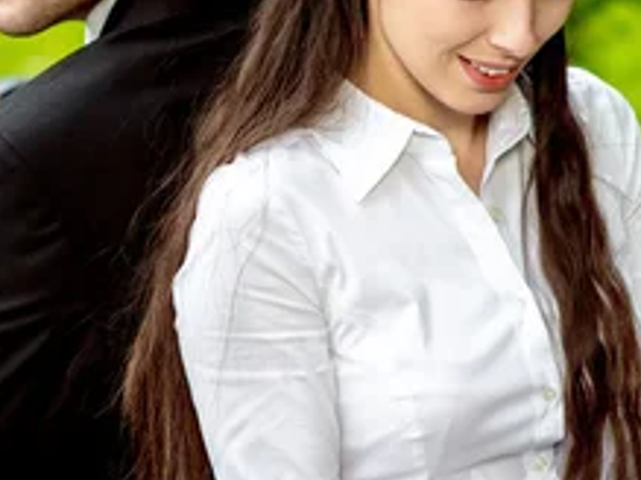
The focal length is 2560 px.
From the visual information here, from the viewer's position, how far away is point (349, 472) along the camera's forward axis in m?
2.80

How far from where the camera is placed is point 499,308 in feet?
9.24

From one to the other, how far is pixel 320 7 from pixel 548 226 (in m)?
0.36

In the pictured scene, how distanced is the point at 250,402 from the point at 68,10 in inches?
23.9

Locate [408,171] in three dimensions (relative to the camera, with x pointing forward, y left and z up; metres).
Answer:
(2.83, -0.10, 0.08)

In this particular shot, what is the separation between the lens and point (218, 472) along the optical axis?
109 inches

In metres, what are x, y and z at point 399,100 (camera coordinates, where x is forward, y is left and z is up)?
(2.86, -0.09, 0.16)

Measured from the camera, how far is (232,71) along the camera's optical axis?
290 centimetres

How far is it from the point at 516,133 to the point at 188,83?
0.38 meters

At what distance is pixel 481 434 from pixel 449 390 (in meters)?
0.08

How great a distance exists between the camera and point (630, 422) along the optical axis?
2.91 m

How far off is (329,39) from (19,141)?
37cm

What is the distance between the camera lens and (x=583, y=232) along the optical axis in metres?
2.93

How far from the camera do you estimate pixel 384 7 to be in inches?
111

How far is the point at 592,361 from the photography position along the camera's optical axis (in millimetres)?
2894

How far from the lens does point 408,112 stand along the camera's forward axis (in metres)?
2.86

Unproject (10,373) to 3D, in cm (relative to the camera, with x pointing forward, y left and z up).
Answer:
(280, 34, -15)
